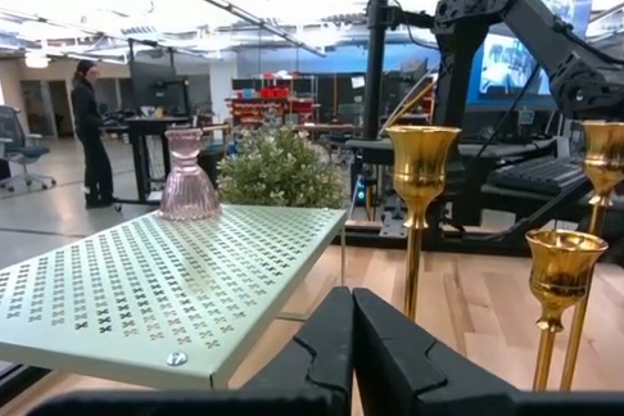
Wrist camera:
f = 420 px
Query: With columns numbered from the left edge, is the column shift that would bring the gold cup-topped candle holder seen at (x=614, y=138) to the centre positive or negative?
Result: Negative.
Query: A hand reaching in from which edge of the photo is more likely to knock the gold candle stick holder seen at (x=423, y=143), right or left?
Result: Right.
